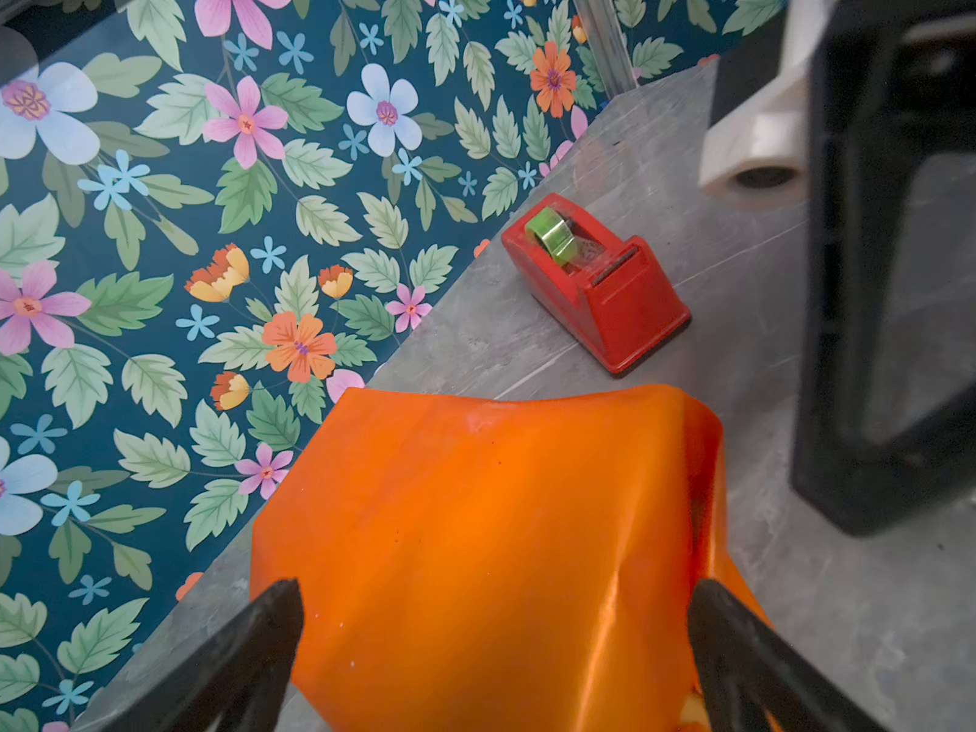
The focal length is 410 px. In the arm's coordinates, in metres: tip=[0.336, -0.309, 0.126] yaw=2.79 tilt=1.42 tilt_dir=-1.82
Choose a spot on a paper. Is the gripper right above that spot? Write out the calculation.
Paper: at (492, 538)
Spot straight below the gripper: (563, 662)
Gap right in the image ≈ -0.021 m
Gap up in the image ≈ 0.039 m
Image right, in the arm's axes = (cos(yaw), sin(yaw)) = (cos(2.79), sin(2.79)) = (-0.939, 0.344)
Image up, in the arm's axes = (-sin(yaw), cos(yaw)) = (-0.344, -0.939)
Move = gap right * image right + gap up * image up = -0.021 * (-0.939, 0.344) + 0.039 * (-0.344, -0.939) = (0.006, -0.044) m
New position = tip + move = (0.336, -0.309) + (0.006, -0.044) = (0.342, -0.353) m
Distance to move = sqrt(0.006^2 + (-0.044)^2) = 0.044 m
Lined up (within 0.02 m)? 0.044 >= 0.02, so no
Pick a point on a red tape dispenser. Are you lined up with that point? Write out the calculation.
Red tape dispenser: at (595, 285)
Spot straight below the gripper: (563, 662)
Gap right in the image ≈ 0.045 m
Gap up in the image ≈ 0.171 m
Image right, in the arm's axes = (cos(yaw), sin(yaw)) = (cos(2.79), sin(2.79)) = (-0.939, 0.344)
Image up, in the arm's axes = (-sin(yaw), cos(yaw)) = (-0.344, -0.939)
Move = gap right * image right + gap up * image up = 0.045 * (-0.939, 0.344) + 0.171 * (-0.344, -0.939) = (-0.101, -0.145) m
New position = tip + move = (0.336, -0.309) + (-0.101, -0.145) = (0.235, -0.454) m
Distance to move = sqrt((-0.101)^2 + (-0.145)^2) = 0.177 m
Lined up (within 0.02 m)? 0.177 >= 0.02, so no
